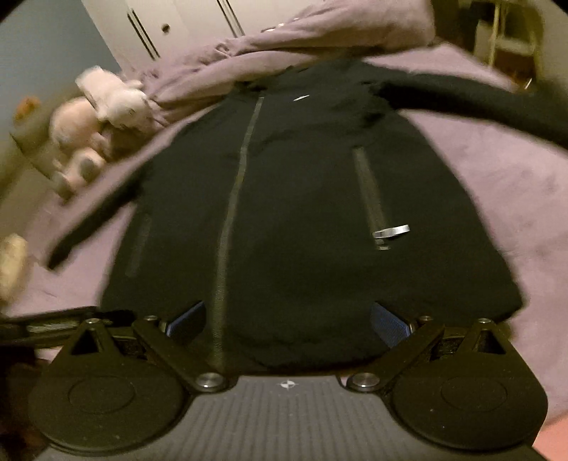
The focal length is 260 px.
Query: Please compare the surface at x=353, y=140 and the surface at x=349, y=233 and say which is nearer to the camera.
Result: the surface at x=349, y=233
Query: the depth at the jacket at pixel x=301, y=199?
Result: 30.6 centimetres
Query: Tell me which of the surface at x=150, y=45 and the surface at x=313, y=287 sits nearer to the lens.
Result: the surface at x=313, y=287
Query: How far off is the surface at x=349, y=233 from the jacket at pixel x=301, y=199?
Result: 7.9 centimetres
